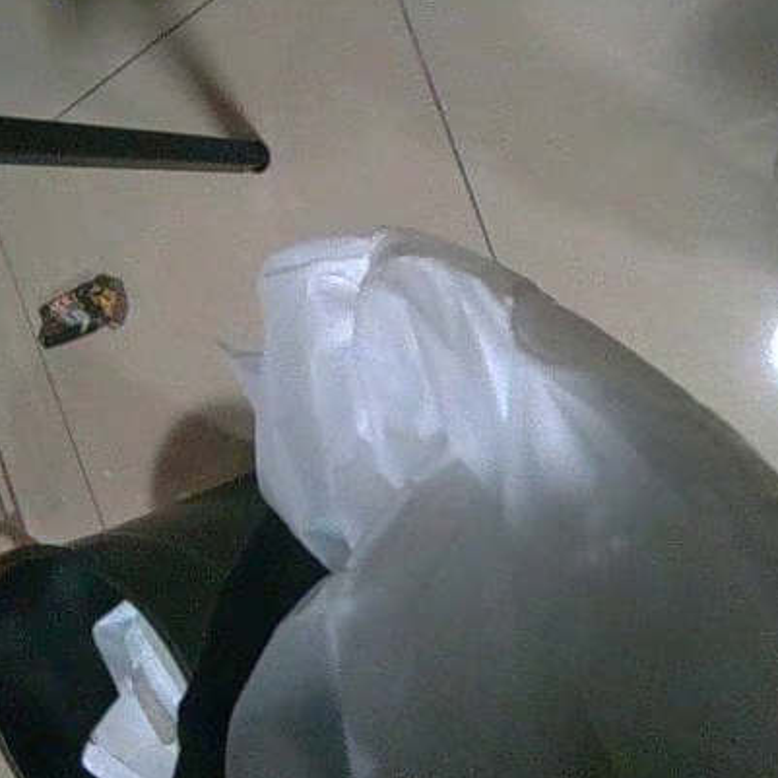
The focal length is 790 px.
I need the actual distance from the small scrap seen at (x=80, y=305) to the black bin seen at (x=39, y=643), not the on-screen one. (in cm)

33.5 centimeters

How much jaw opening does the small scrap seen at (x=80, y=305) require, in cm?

5.1 centimeters

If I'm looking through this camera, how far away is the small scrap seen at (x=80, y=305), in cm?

83.2 centimeters

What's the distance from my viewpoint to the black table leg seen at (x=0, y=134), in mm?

443 millimeters

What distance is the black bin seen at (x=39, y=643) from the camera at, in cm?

70.3 centimeters

